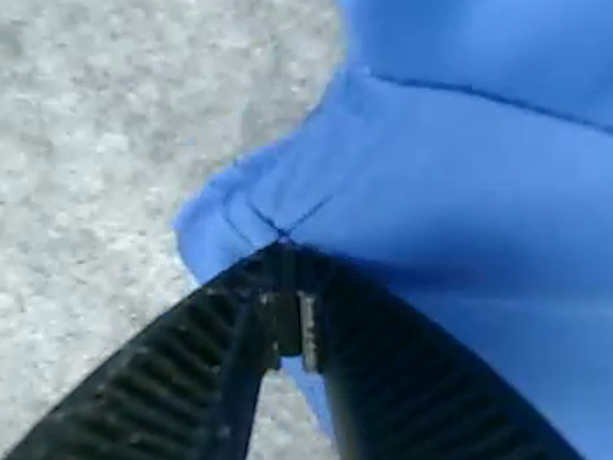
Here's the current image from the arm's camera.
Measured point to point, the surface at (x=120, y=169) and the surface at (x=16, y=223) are 2 cm apart.
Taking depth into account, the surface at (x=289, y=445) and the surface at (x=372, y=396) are 6 cm apart.
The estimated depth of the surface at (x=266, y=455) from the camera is 15 cm.
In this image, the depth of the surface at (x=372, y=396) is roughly 10 cm.
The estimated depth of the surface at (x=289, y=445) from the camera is 15 cm.
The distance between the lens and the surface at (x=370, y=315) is 11 cm.
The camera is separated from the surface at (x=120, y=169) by 12 cm.
